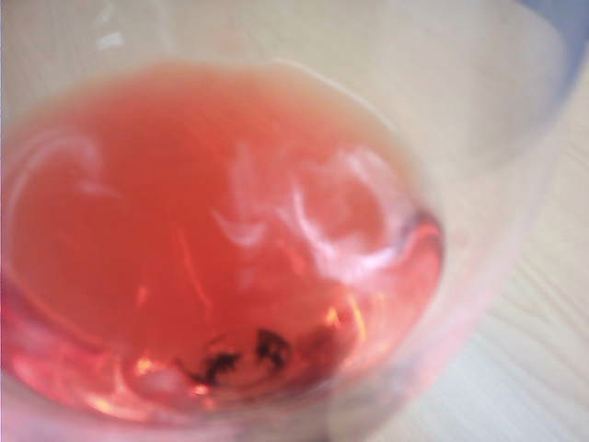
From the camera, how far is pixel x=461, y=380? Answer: 0.235 m.
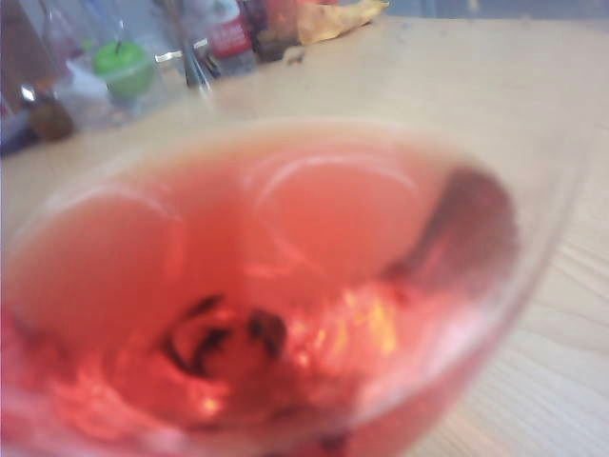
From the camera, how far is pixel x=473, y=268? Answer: 0.247 m.
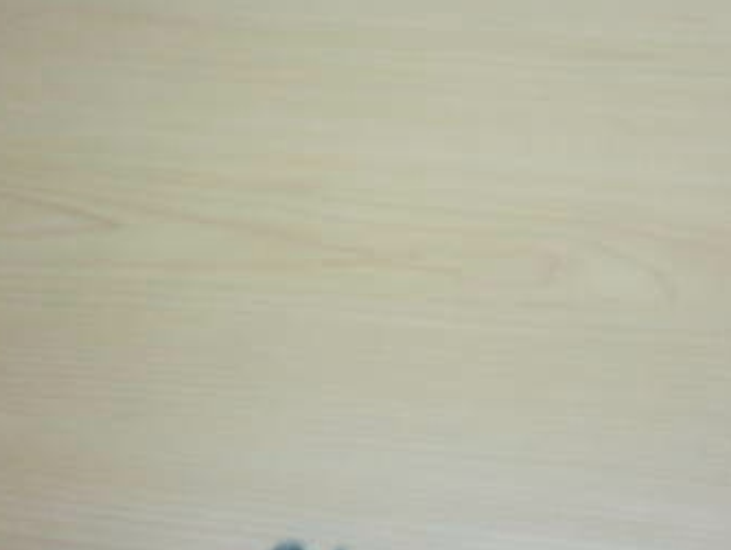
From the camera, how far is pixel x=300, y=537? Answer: 0.277 m.
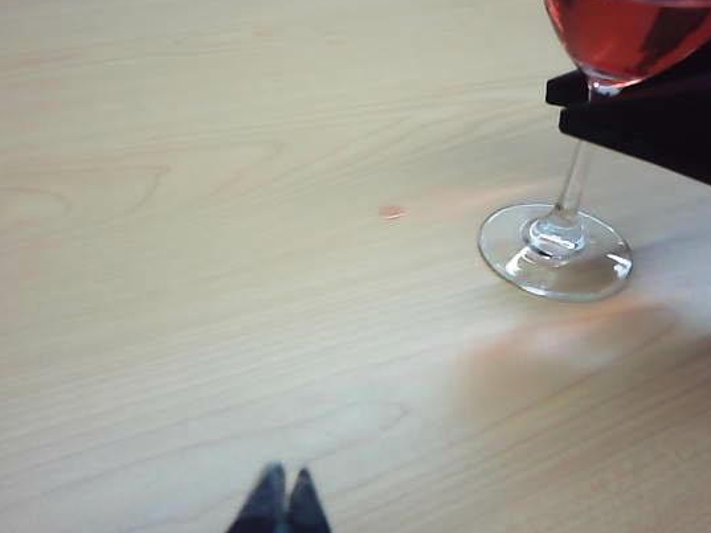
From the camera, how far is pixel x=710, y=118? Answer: 0.204 m.
